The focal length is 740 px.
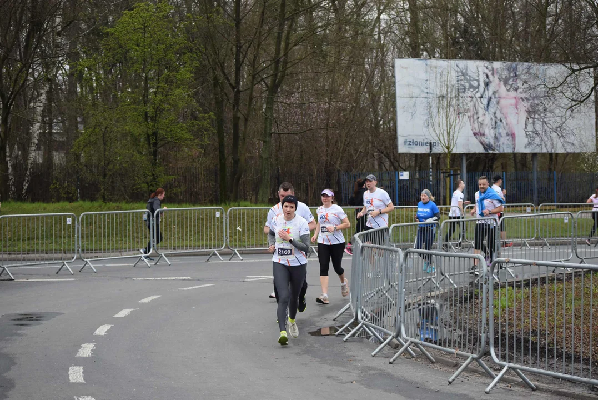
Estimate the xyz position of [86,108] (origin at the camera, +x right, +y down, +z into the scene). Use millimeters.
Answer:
(-8238, -3560, 28562)

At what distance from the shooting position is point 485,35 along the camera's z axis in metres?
42.4

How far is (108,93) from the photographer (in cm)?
3147

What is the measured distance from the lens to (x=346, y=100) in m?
38.0

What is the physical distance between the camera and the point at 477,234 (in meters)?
13.9

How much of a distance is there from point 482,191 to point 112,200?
17895mm

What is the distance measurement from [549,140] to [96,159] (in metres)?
21.9

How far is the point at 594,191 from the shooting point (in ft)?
133

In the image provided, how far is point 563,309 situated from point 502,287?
898 mm

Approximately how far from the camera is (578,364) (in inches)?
284

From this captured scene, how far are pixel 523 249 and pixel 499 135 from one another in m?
21.7

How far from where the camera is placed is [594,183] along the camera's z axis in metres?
40.3

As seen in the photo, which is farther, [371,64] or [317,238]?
[371,64]

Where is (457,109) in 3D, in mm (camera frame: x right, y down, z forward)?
(7430, -4222, 34500)

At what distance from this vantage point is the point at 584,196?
40.2 meters

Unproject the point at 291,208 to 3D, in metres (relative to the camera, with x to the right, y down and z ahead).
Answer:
(-0.10, 0.11, 9.40)

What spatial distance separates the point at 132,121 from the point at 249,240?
9.67 metres

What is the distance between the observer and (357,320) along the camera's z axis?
32.4 feet

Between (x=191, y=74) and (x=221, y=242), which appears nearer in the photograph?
(x=221, y=242)

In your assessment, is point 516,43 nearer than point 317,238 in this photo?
No

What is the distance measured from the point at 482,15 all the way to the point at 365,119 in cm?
899

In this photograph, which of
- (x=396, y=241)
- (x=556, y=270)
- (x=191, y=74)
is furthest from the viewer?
(x=191, y=74)

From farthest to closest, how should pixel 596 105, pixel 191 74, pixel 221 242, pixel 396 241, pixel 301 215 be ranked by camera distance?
pixel 596 105 > pixel 191 74 > pixel 221 242 > pixel 396 241 > pixel 301 215
